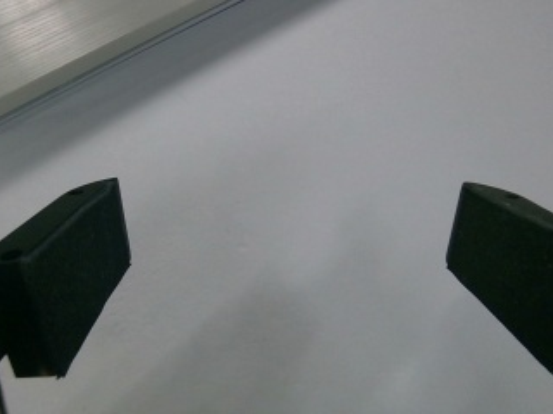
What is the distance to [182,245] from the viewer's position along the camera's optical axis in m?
0.155

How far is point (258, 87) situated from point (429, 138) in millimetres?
95

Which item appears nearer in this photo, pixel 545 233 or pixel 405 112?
pixel 545 233

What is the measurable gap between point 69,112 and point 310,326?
170 millimetres

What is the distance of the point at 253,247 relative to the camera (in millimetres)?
155

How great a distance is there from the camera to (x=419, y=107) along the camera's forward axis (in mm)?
201

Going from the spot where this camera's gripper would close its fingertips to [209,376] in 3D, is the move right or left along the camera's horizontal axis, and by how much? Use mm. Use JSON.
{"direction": "left", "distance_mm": 29}

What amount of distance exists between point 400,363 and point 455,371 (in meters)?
0.018

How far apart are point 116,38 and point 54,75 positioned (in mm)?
41

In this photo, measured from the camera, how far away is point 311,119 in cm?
19.6

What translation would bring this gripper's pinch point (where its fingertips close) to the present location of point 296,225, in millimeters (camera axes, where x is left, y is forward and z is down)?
(-3, 49, 6)

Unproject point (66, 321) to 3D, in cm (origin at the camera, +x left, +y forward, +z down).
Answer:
(4.1, 7.1, 2.2)

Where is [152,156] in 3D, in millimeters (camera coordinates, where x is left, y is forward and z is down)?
(61, 183, -25)

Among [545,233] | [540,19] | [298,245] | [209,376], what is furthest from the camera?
[540,19]

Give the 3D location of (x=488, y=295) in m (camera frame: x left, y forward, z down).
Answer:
(-0.049, 0.088, 0.020)

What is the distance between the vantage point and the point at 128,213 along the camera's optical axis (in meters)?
0.164

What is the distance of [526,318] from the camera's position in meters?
0.078

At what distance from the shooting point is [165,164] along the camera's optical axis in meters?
0.180

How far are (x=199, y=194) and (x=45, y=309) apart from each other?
0.354ft

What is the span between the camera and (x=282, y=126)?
0.636 feet

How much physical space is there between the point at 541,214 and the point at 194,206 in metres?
0.127

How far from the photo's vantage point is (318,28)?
24.2 cm

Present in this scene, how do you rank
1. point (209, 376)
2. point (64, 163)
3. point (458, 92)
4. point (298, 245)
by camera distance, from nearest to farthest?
point (209, 376)
point (298, 245)
point (64, 163)
point (458, 92)

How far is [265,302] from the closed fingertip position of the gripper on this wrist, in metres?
0.047

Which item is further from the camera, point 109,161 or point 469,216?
point 109,161

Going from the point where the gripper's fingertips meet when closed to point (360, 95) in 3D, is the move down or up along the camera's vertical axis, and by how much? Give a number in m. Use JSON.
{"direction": "up", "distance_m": 0.063}

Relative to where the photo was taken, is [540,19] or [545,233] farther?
[540,19]
